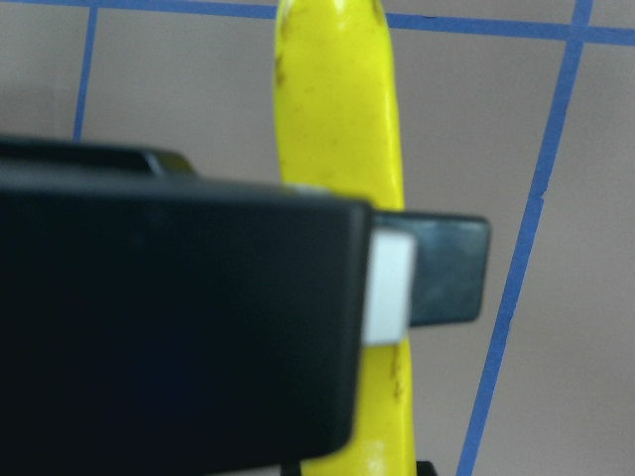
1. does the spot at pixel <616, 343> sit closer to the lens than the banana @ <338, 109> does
no
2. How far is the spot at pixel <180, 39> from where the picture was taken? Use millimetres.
389mm
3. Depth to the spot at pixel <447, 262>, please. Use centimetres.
9.0cm
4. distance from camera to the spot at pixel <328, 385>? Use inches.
2.6in
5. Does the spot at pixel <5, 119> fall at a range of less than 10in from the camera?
no
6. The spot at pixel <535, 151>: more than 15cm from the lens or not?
yes
